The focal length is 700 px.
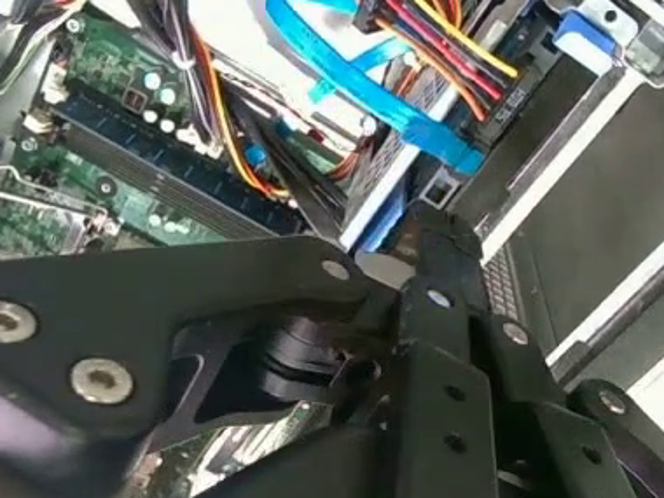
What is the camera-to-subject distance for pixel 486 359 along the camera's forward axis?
11.8cm

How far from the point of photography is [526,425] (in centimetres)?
9.8

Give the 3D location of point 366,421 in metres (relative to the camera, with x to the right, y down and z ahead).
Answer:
(0.005, 0.023, 0.091)

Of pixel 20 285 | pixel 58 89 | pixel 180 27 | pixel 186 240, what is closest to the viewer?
pixel 20 285

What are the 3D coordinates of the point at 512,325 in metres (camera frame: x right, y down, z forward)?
(0.034, 0.014, 0.127)

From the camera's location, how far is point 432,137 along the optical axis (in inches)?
7.88

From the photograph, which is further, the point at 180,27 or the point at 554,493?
the point at 180,27

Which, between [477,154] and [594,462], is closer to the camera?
[594,462]

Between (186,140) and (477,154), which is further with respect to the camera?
(186,140)

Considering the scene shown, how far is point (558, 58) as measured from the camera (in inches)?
7.64

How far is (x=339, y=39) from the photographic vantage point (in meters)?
0.348

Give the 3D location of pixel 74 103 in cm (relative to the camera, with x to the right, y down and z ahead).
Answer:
(-12.2, -6.9, 34.5)

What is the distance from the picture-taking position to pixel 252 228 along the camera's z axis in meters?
0.372

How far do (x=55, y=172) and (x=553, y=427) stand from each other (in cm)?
34.7

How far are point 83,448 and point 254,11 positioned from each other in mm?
314

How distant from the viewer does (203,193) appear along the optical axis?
1.159 feet

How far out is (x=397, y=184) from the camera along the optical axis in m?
0.225

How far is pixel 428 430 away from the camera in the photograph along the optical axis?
7.9cm

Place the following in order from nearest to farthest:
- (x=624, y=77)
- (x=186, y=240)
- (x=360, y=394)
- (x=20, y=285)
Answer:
(x=20, y=285)
(x=360, y=394)
(x=624, y=77)
(x=186, y=240)

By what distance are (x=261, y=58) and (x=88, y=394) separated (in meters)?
0.310

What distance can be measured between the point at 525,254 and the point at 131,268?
280 mm

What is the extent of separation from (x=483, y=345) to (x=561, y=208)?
9.07 inches

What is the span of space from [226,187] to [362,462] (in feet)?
0.951
